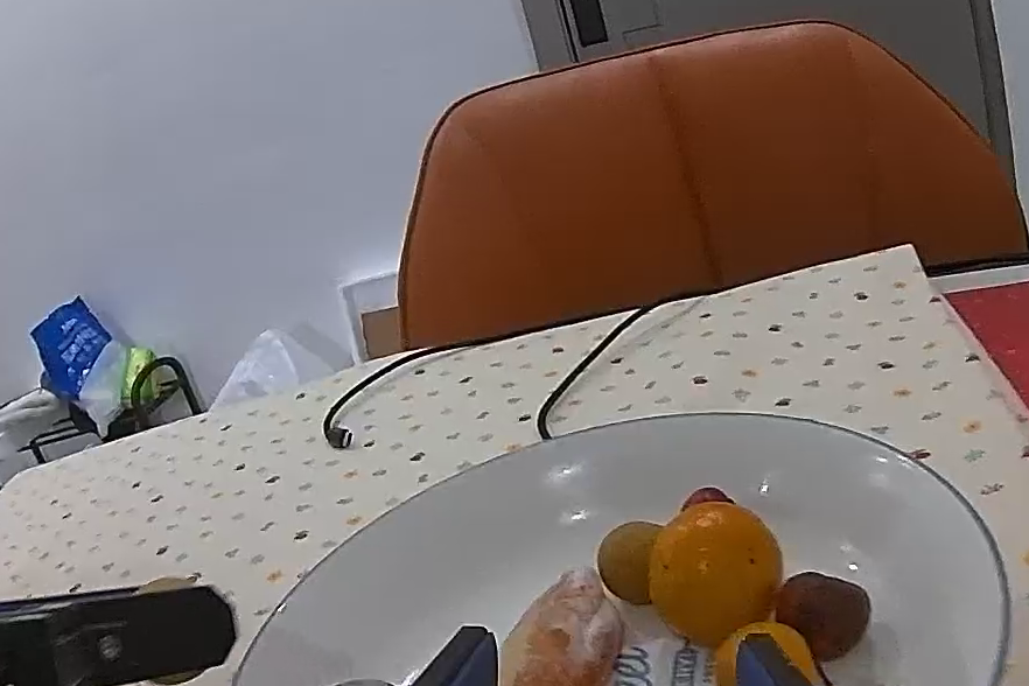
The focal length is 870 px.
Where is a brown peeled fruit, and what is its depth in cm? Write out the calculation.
Position in the image: (823, 609)
Endpoints: (792, 577), (859, 642)
Apparent size = √((859 - 792)² + (642 - 577)²) = 93 px
Physical size ≈ 2.5 cm
Depth = focal length × physical size / apparent size = 870 × 2.5 / 93 = 23.4 cm
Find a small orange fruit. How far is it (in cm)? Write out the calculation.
Position in the image: (713, 557)
Endpoints: (653, 604), (773, 536)
Apparent size = √((773 - 653)² + (604 - 536)²) = 138 px
Physical size ≈ 3.8 cm
Depth = focal length × physical size / apparent size = 870 × 3.8 / 138 = 24.0 cm
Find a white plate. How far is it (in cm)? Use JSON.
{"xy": [485, 541], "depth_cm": 29.1}
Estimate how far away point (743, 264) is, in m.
0.671
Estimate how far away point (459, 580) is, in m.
0.283
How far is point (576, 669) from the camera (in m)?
0.227
